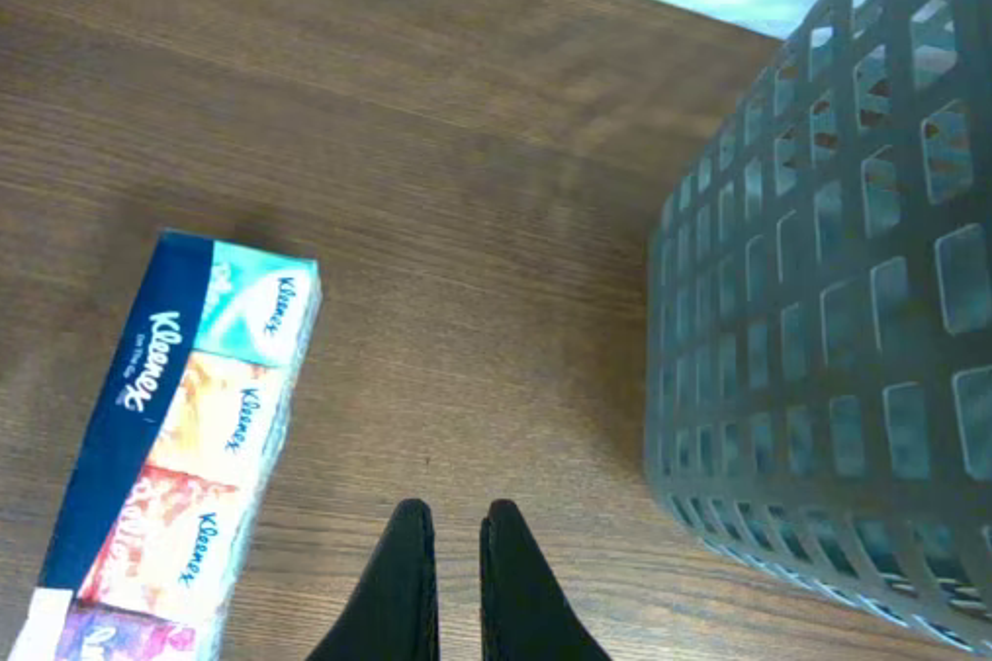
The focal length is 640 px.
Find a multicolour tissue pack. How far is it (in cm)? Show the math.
Location: (182, 444)
Endpoints: (84, 436), (261, 492)
Size in pixels = sqrt((261 - 84)**2 + (492 - 436)**2) = 186 px
Real size ~ 7.6 cm
Depth = focal length * real size / size in pixels = 640 * 7.6 / 186 = 26.2 cm
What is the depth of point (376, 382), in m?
0.35
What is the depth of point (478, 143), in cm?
40.5
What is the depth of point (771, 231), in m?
0.24
